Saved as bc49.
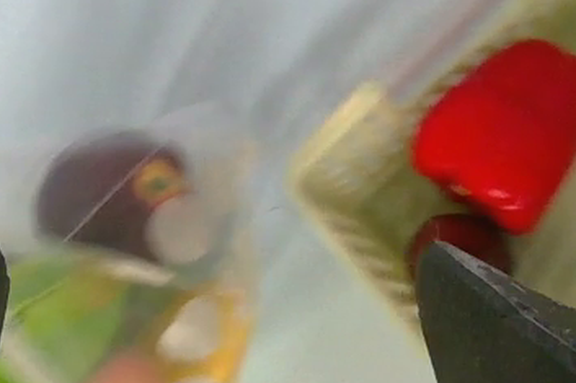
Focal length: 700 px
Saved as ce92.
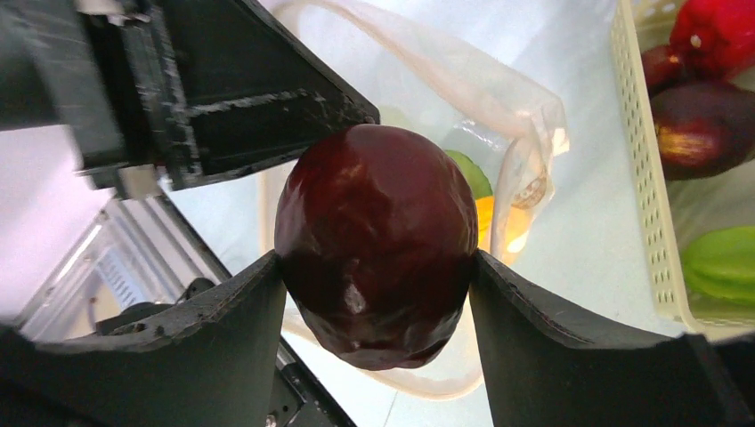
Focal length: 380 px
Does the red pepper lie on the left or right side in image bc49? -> right
